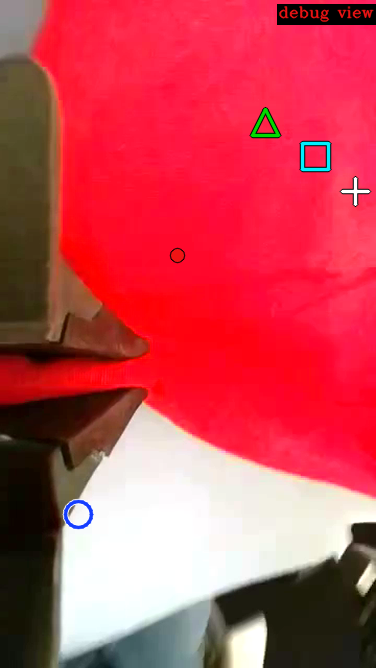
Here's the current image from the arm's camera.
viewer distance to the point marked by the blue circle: 130 mm.
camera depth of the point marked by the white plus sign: 152 mm.
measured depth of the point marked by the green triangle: 131 mm.
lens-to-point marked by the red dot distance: 132 mm.
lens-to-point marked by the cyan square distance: 142 mm.
